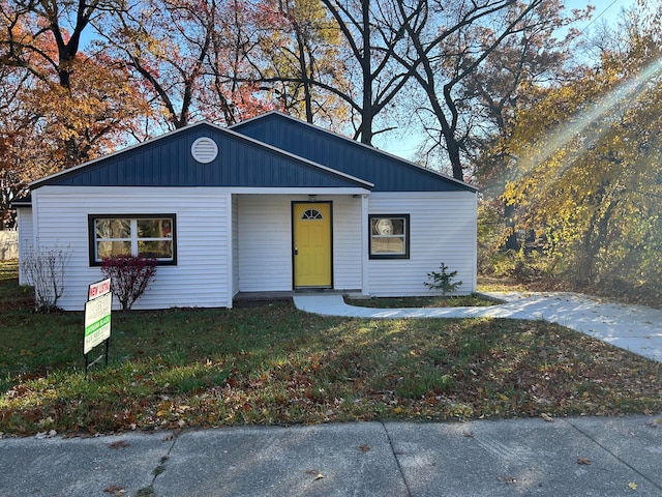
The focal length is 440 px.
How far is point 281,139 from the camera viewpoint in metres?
11.8

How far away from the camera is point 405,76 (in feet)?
70.4

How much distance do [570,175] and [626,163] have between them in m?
1.06

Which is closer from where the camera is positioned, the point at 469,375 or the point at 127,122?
the point at 469,375

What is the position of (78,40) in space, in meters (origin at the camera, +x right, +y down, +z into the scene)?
(-10.27, -8.42, 17.98)

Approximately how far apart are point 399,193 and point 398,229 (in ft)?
3.11

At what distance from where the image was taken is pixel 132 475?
10.1ft

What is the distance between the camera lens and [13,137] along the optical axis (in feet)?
62.8

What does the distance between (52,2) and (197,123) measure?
40.0 feet

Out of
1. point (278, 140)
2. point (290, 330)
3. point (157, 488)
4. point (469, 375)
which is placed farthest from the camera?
point (278, 140)

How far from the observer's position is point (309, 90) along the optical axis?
76.2ft

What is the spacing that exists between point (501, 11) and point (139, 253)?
765 inches

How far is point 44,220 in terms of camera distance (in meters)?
9.36

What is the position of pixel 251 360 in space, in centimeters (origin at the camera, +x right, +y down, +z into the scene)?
(-100, 141, 559)

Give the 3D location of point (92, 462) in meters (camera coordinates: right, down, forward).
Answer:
(-1.75, 1.57, 3.26)

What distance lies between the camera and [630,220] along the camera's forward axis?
35.4 feet

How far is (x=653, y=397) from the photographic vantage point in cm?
441

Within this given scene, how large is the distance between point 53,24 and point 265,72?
9.71m

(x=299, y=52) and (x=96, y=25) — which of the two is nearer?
(x=96, y=25)

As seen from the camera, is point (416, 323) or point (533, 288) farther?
point (533, 288)

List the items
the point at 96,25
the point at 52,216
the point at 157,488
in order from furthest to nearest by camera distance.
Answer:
the point at 96,25
the point at 52,216
the point at 157,488

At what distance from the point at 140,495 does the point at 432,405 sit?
2605 mm

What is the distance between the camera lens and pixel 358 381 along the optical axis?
4.86m
